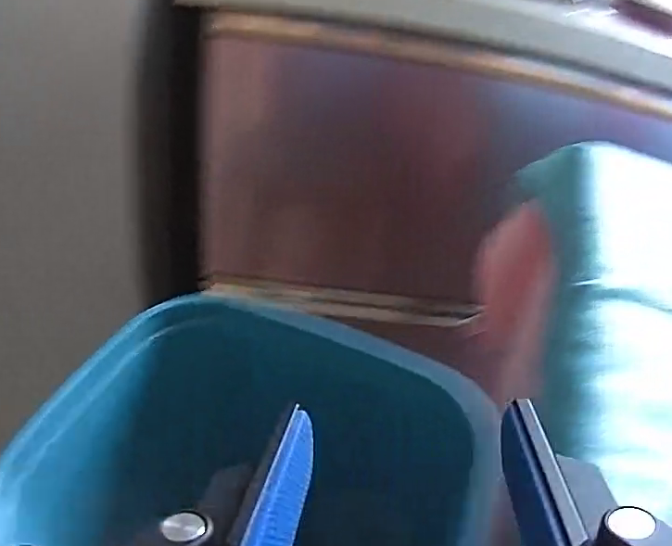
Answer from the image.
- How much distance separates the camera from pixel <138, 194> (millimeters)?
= 537
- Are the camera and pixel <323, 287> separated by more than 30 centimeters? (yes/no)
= Yes
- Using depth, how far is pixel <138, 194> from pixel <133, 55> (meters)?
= 0.142
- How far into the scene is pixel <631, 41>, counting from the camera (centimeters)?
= 50.4
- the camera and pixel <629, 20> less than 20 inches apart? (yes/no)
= No
